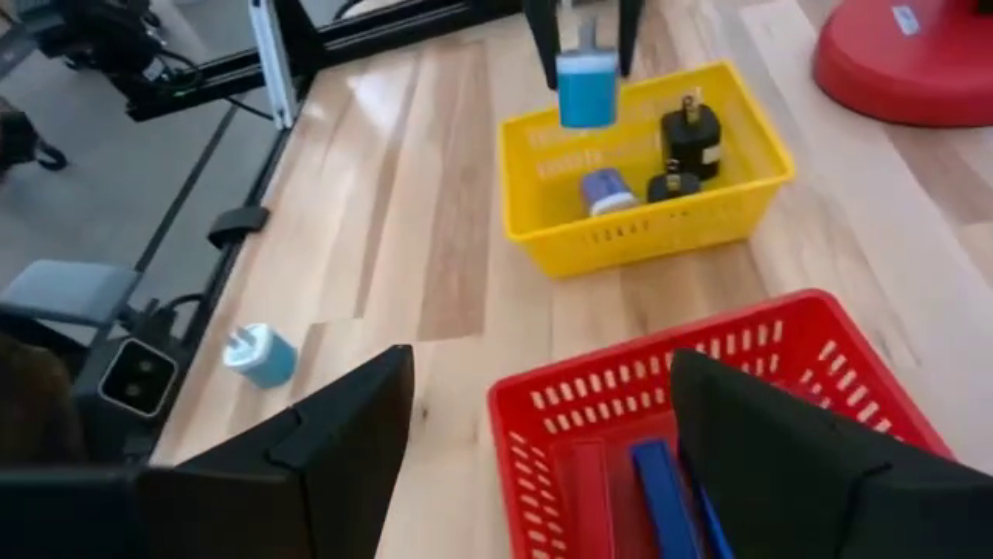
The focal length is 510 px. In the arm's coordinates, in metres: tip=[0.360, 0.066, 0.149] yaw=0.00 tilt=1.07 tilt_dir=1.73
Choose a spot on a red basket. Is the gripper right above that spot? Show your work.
Red basket: pixel (591, 398)
Going straight down, the gripper lands at: (611, 518)
Gap right in the picture ≈ -0.001 m
Gap up in the picture ≈ 0.054 m
Picture right, in the arm's axes = (cos(yaw), sin(yaw)) = (cos(0.00), sin(0.00)) = (1.000, 0.000)
Picture up, in the arm's axes = (-sin(yaw), cos(yaw)) = (0.000, 1.000)
Move = gap right · picture right + gap up · picture up = -0.001 · (1.000, 0.000) + 0.054 · (0.000, 1.000) = (-0.001, 0.054) m
New position = tip + move = (0.360, 0.066) + (-0.001, 0.054) = (0.359, 0.120) m
Length of the move = √((-0.001)² + 0.054²) = 0.054 m
Lined up (within 0.02 m)? 0.054 ≥ 0.02, so no
